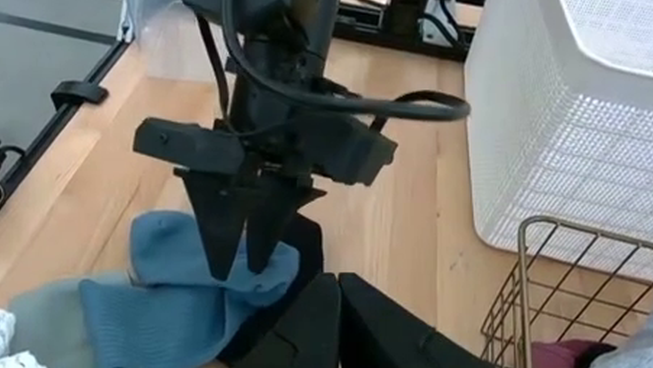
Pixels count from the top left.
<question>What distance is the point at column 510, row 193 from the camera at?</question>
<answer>approx. 0.421 metres</answer>
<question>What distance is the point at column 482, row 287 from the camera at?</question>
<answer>approx. 0.448 metres</answer>
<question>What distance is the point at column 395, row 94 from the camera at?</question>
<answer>approx. 0.638 metres</answer>
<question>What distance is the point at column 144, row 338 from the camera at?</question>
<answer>approx. 0.317 metres</answer>
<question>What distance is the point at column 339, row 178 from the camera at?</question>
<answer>approx. 0.292 metres</answer>
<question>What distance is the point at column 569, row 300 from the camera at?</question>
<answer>approx. 0.451 metres</answer>
